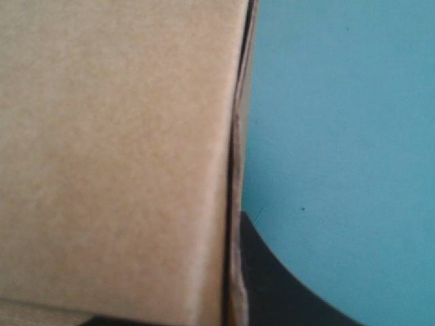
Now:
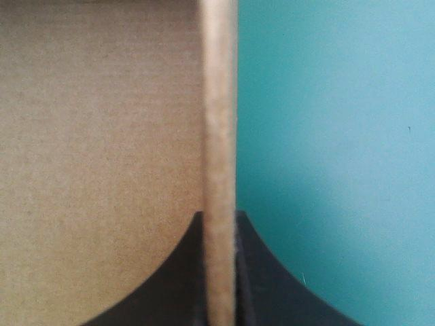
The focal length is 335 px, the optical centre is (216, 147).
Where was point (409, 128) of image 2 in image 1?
[345, 30]
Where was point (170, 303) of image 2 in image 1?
on the gripper
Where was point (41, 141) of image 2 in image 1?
out of view
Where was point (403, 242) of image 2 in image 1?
[322, 131]
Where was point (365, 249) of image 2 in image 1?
[290, 136]
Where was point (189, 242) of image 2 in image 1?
on the gripper
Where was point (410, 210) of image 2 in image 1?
[332, 105]
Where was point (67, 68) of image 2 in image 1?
out of view
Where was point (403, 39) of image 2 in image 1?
out of view
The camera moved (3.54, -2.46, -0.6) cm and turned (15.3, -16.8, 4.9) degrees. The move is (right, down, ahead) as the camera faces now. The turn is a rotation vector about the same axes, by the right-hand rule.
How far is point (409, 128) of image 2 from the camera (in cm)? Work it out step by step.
Same point in image 1: (345, 30)
Lens distortion: small
With the camera's turn undone = (345, 30) rotated by (-15.3, 16.8, -4.9) degrees = (454, 97)
Disparity in x = 454 - 409 = 45 px
Pixels from centre = 454 - 216 = 238 px
Depth = (focal length * move right - pixels from centre * move ahead) / disparity = (335 * 3.54 - 238 * (-0.6)) / 45 = (1185.9 - (-142.8)) / 45 = 1328.7 / 45 = 29.5 cm
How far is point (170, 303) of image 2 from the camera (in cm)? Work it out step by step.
Same point in image 1: it moves with the camera, so can't triangulate
Depth ≈ 6.6 cm
